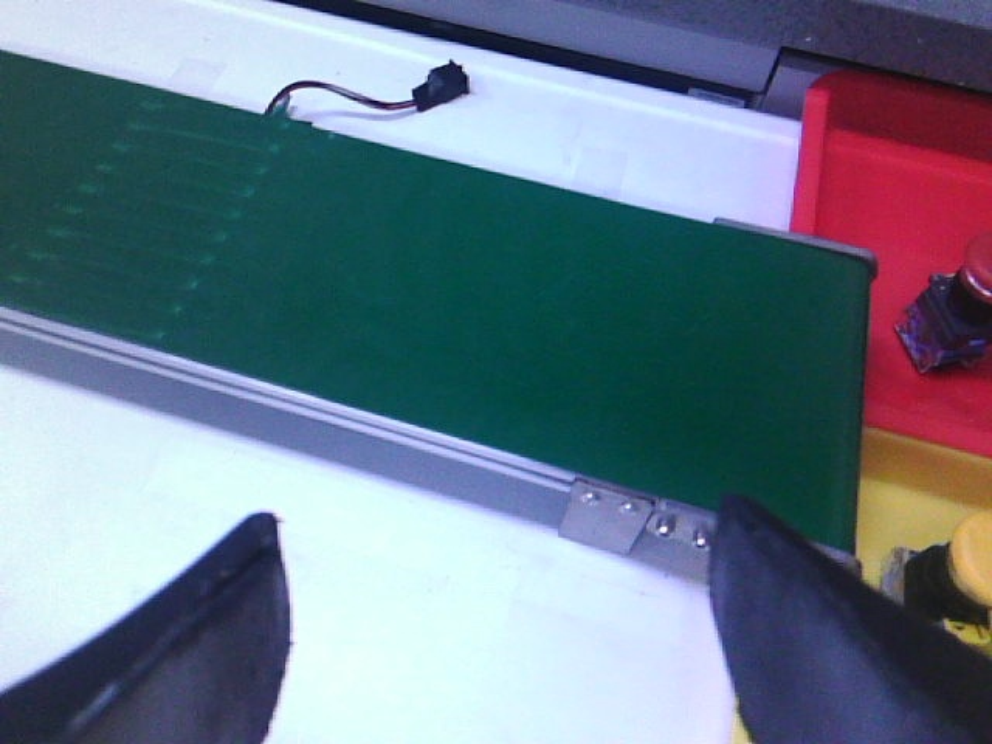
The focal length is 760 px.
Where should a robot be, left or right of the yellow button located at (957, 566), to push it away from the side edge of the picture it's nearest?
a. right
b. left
a
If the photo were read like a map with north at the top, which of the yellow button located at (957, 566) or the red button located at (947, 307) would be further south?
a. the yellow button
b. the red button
a
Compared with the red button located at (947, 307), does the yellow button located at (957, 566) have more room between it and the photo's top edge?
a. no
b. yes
b
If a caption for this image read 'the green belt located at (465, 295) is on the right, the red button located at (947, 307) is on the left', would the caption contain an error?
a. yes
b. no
a
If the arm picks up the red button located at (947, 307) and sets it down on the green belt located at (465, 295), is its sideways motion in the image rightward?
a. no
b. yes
a
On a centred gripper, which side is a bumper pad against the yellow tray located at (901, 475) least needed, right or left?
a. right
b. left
b
